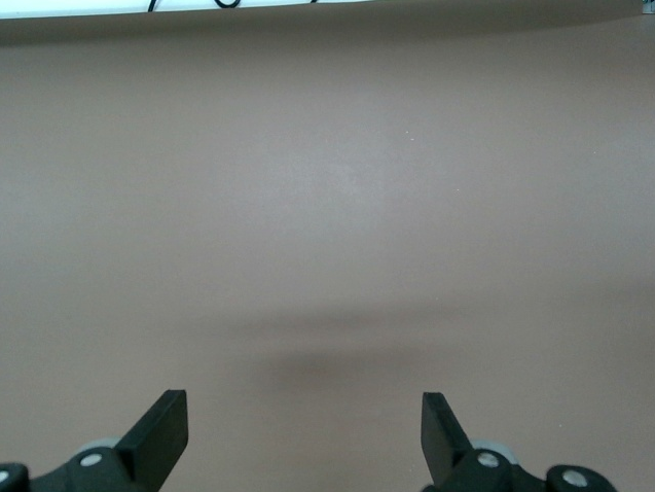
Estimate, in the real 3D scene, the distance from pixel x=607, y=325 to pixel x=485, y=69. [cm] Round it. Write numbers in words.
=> forty centimetres
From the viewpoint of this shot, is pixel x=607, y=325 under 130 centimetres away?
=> yes
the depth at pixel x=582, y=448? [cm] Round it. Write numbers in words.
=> fifty-seven centimetres
